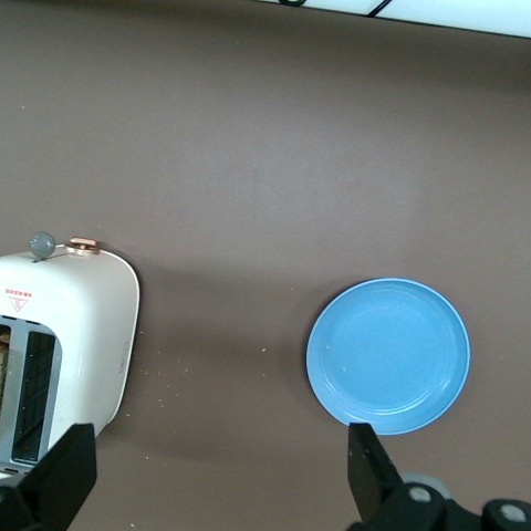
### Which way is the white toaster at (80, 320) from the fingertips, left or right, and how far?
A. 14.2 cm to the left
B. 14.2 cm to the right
A

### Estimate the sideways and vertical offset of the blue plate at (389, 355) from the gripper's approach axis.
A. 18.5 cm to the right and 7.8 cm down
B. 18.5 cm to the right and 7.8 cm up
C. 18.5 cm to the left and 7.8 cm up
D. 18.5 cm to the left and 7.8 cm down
A

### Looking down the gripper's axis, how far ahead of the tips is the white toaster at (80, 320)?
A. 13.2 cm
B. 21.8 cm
B

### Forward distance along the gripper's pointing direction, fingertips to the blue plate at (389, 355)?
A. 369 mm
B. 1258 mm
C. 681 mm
A

